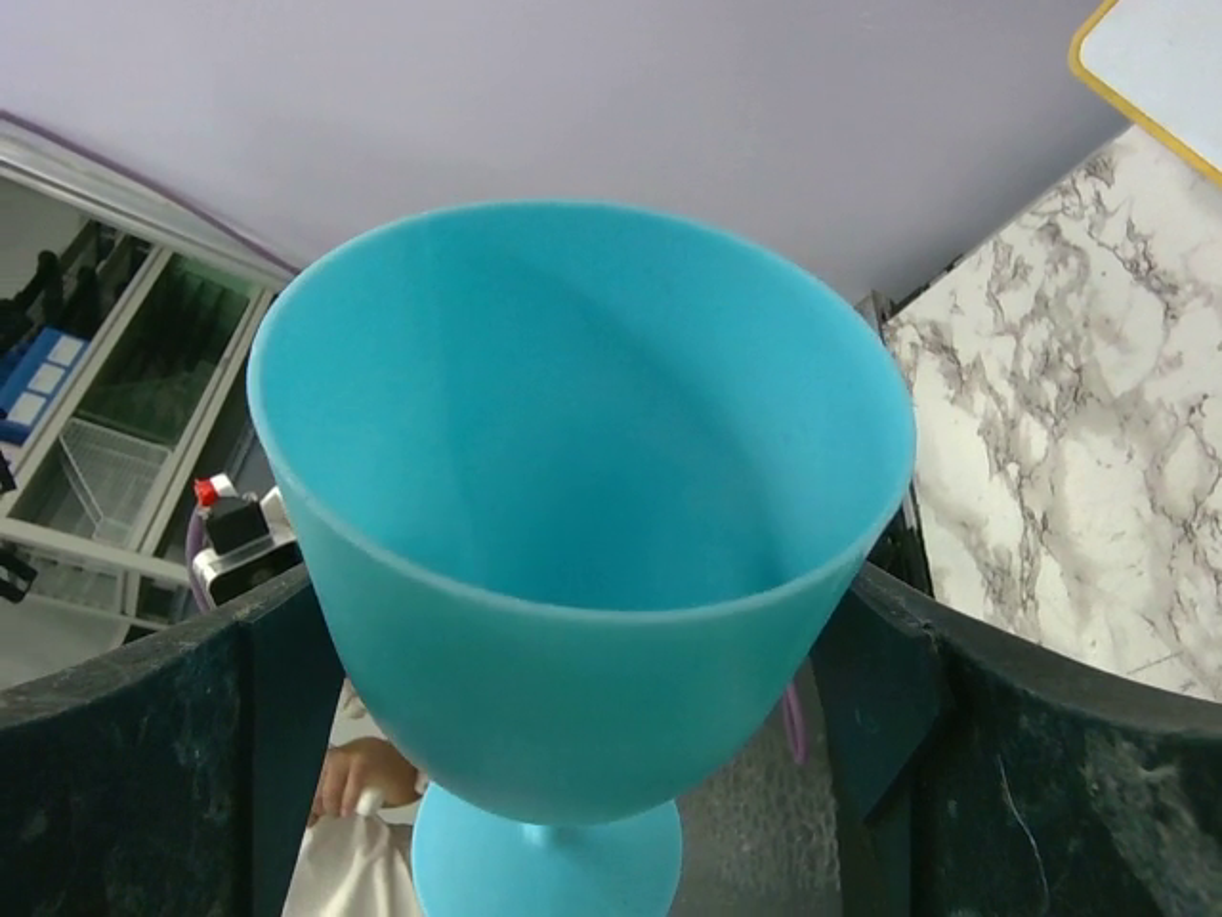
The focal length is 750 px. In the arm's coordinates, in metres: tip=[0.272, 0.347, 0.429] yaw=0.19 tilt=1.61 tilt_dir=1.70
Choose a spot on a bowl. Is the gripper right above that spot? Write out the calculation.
Bowl: at (575, 516)
Where the gripper would land: (580, 554)
Gap right in the picture ≈ -0.003 m
Gap up in the picture ≈ 0.012 m
Picture right, in the arm's axes = (cos(yaw), sin(yaw)) = (cos(0.19), sin(0.19)) = (0.982, 0.189)
Picture up, in the arm's axes = (-sin(yaw), cos(yaw)) = (-0.189, 0.982)
Move = gap right * picture right + gap up * picture up = -0.003 * (0.982, 0.189) + 0.012 * (-0.189, 0.982) = (-0.005, 0.011) m
New position = tip + move = (0.272, 0.347) + (-0.005, 0.011) = (0.267, 0.358) m
Length of the move = sqrt((-0.005)^2 + 0.011^2) = 0.012 m
Lined up (within 0.02 m)? 0.012 < 0.02, so yes
